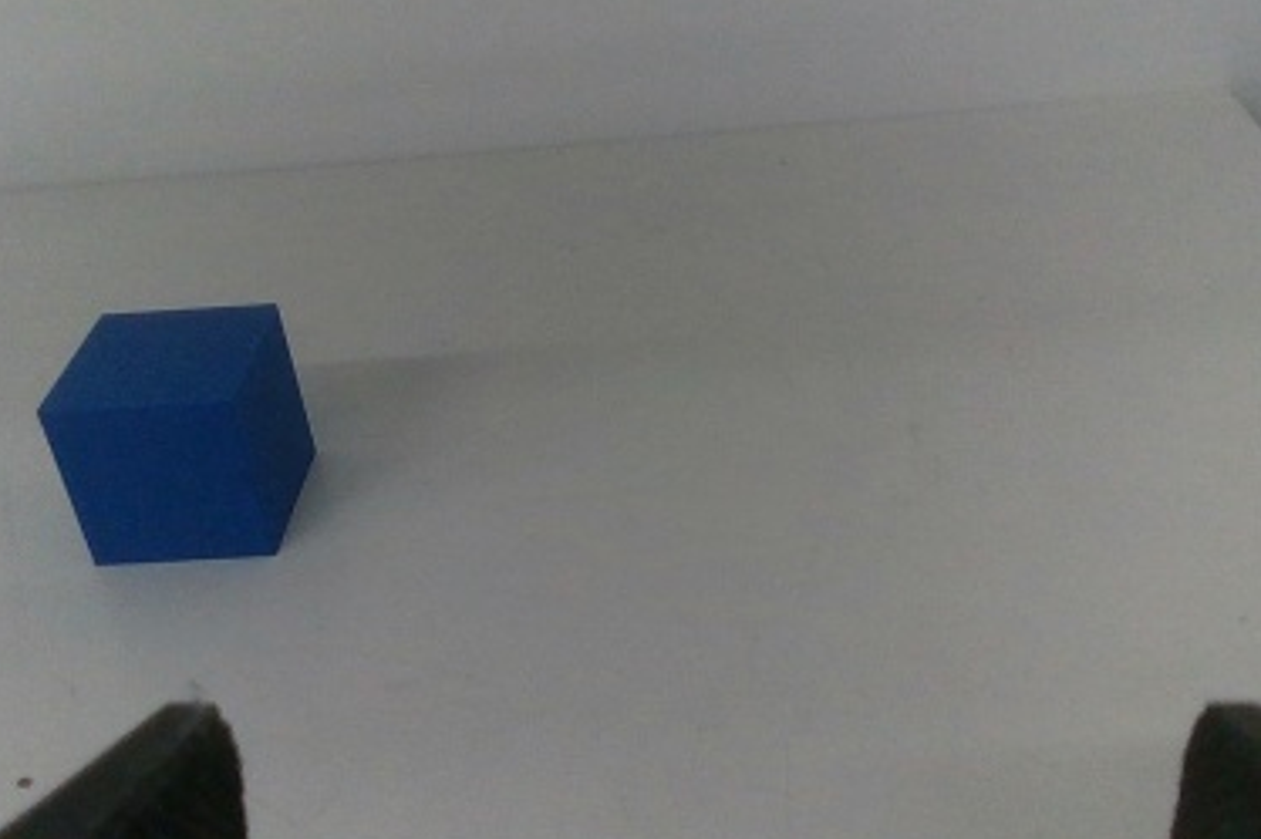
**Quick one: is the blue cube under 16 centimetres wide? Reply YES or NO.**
YES

